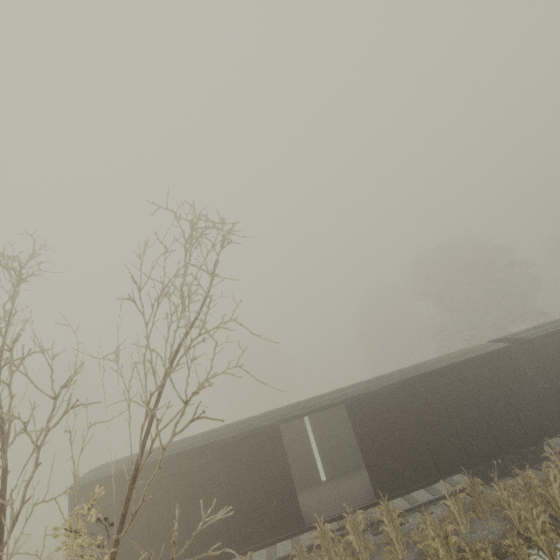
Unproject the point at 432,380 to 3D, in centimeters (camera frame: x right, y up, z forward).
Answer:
(640, -420, 1173)

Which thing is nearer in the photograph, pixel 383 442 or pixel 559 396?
pixel 383 442

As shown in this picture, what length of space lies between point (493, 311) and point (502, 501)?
3278 cm

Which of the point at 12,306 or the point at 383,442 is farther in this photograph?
the point at 383,442

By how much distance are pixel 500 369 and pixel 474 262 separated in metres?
26.8

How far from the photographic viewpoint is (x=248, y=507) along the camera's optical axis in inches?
396

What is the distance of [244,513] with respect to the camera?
394 inches

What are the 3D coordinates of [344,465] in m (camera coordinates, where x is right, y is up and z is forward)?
(3.10, -8.97, 13.51)

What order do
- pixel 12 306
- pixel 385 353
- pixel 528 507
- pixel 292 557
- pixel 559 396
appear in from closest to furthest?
pixel 12 306 → pixel 528 507 → pixel 292 557 → pixel 559 396 → pixel 385 353

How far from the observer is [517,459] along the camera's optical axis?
11.4 metres

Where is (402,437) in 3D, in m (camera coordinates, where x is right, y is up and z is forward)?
(4.78, -6.15, 10.96)

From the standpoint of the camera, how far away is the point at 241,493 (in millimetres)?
10219

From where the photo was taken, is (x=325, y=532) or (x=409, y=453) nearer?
(x=325, y=532)

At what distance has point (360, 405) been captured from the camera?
11312 millimetres

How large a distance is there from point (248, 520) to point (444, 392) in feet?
29.4

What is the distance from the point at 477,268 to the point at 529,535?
33.1 metres

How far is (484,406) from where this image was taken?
1143 cm

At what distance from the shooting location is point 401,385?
1164cm

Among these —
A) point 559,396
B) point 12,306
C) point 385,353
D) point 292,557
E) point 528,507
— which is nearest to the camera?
point 12,306

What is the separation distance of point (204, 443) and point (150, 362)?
740cm

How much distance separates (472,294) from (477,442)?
28666 millimetres

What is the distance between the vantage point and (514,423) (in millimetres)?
11227
